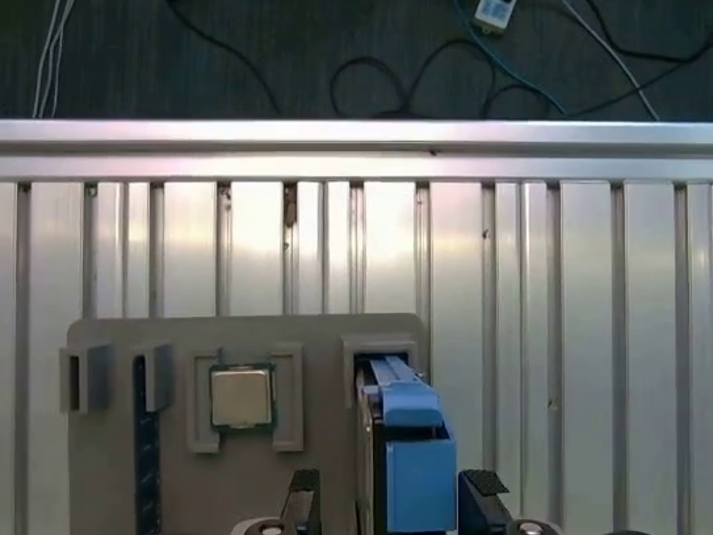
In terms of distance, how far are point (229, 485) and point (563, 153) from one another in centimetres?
28.4

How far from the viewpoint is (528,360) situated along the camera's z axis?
31.3 cm

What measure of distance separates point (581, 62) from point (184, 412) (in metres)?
1.226

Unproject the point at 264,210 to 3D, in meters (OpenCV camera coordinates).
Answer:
(-0.055, -0.034, 0.315)

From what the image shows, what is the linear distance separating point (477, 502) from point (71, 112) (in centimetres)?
130.8

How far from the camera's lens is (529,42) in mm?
1203

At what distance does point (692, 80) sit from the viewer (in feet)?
3.961

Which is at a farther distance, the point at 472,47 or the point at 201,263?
the point at 472,47

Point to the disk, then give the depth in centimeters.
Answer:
(406, 421), 14.8 centimeters

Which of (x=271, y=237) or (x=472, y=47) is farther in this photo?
(x=472, y=47)

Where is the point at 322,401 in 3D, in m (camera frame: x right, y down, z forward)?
(-0.020, 0.077, 0.298)

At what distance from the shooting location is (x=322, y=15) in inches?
47.22

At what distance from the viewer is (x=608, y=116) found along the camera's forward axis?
119.2 centimetres

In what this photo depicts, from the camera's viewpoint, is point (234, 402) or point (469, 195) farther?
point (469, 195)

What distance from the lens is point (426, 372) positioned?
306 millimetres

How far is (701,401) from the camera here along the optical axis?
31.2cm

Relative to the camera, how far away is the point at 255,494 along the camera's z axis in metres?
0.294

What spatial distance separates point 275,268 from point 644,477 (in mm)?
258
